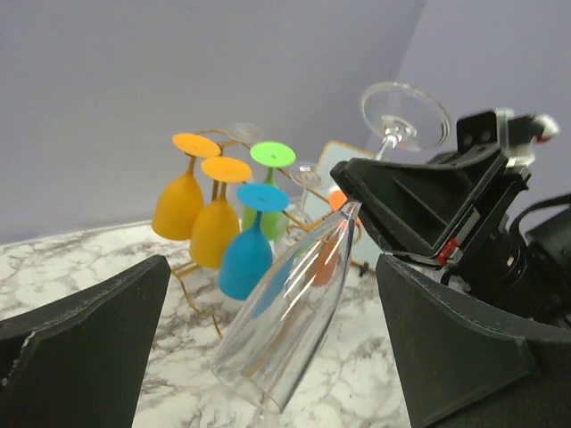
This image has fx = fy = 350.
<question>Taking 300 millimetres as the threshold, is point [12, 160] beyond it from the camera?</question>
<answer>Yes.</answer>
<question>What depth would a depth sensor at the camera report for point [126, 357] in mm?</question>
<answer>110 millimetres.</answer>
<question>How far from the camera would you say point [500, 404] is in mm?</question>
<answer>66 millimetres.</answer>
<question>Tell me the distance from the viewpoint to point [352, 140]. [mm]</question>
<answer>1113 millimetres.</answer>
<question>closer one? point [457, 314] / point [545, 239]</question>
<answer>Point [457, 314].</answer>
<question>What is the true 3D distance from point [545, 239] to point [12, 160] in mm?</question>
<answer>815 millimetres.</answer>
